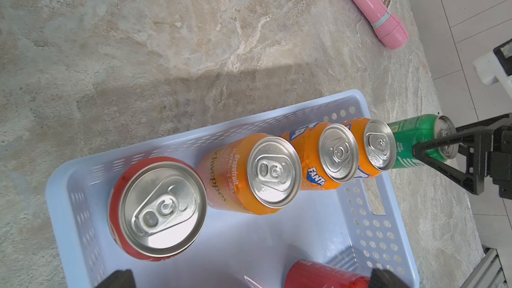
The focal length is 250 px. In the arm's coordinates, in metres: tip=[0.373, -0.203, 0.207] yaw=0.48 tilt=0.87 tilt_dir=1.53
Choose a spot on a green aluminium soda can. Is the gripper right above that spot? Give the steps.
Green aluminium soda can: at (416, 129)
Going straight down, the gripper lands at: (192, 249)
Error right in the image ≈ 0.294 m
Error up in the image ≈ 0.112 m
Image right, in the arm's axes = (cos(yaw), sin(yaw)) = (cos(0.48), sin(0.48)) = (0.887, 0.462)
Image up, in the arm's axes = (-sin(yaw), cos(yaw)) = (-0.462, 0.887)
Move = error right × image right + error up × image up = 0.294 × (0.887, 0.462) + 0.112 × (-0.462, 0.887) = (0.209, 0.235) m
Goal = tip + move = (0.373, -0.203) + (0.209, 0.235) = (0.582, 0.032) m
Length of the move = √(0.209² + 0.235²) = 0.314 m
Lined up (within 0.02 m)? 0.314 ≥ 0.02, so no
